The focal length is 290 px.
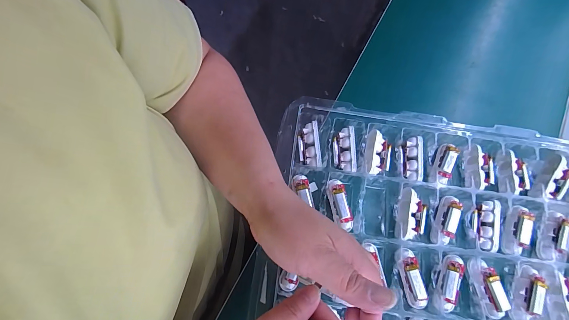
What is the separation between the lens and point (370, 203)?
0.360 m

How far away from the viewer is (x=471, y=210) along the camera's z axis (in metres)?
0.344

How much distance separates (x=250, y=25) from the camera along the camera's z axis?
1265 millimetres

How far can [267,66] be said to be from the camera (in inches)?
49.40

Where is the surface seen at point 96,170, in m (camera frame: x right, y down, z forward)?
(-0.111, 0.006, 0.168)

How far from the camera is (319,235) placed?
205 mm

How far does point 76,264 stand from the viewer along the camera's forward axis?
169 mm

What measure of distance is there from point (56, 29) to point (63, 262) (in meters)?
0.124

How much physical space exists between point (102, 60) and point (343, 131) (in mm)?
276

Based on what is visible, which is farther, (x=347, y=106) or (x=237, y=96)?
(x=347, y=106)

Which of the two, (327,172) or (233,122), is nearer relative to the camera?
(233,122)

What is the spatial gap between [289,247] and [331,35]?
1243 millimetres

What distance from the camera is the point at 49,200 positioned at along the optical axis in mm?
155

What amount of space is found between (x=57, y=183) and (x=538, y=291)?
17.43 inches

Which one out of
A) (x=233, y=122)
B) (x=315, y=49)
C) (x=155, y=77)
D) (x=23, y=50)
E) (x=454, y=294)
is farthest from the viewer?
(x=315, y=49)

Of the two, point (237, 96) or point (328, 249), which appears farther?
point (237, 96)

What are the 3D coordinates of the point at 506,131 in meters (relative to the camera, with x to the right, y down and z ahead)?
(0.280, -0.036, 0.359)

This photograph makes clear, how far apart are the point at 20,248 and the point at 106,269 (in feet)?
0.164

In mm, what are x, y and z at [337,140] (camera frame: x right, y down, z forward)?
(68, -25, 367)

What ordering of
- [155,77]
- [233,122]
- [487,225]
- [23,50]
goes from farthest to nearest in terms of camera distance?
1. [487,225]
2. [233,122]
3. [155,77]
4. [23,50]

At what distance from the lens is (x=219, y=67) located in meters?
0.304

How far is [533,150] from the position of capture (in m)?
0.360

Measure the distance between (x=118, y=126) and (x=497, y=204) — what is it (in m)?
0.403
